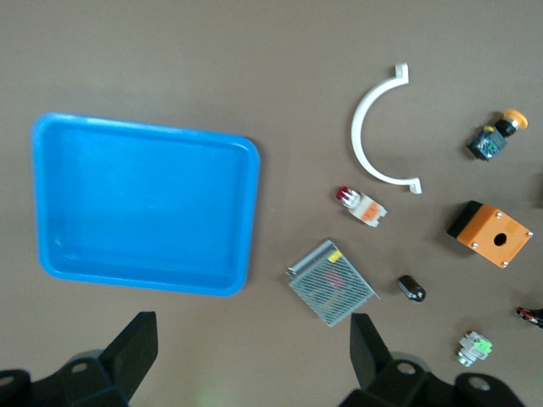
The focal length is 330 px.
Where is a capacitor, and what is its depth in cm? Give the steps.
Position in the image: (411, 288)
Edges: (400, 277), (422, 300)
Apparent span = sqrt((422 - 400)^2 + (300 - 277)^2) = 32 px
True span ≈ 5.3 cm
Distance = focal length * true span / apparent span = 330 * 5.3 / 32 = 54.7 cm
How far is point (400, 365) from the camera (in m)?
0.11
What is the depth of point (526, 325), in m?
0.62
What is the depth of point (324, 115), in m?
0.51
